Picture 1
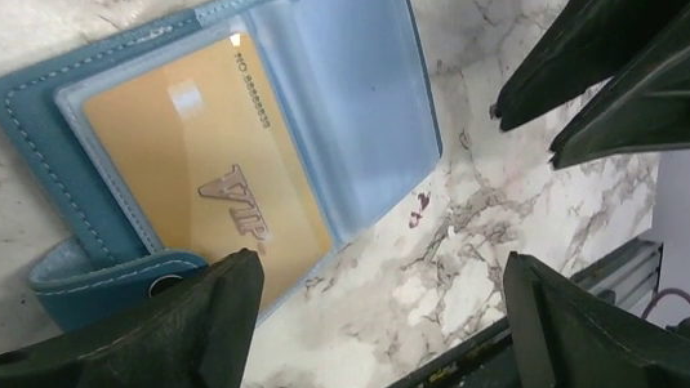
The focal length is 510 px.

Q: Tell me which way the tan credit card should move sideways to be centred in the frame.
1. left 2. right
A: 2
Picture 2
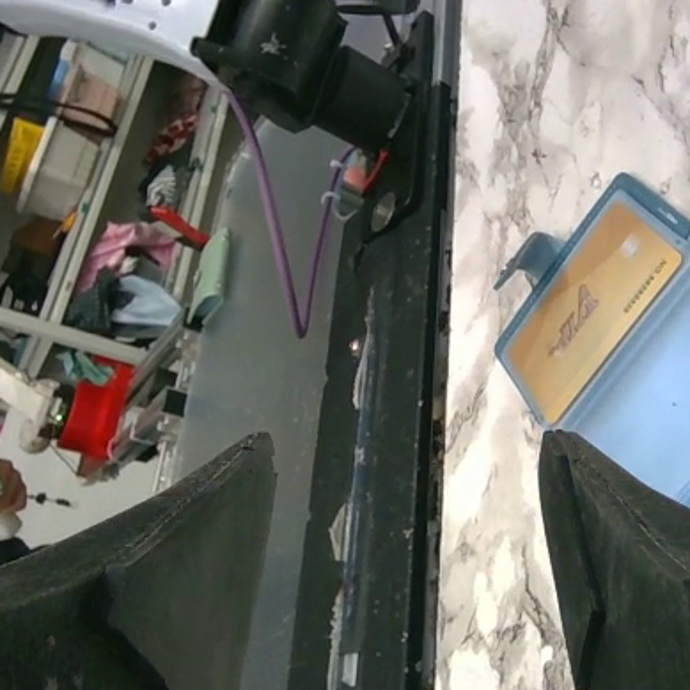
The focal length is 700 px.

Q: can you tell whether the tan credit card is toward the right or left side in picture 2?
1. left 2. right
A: 2
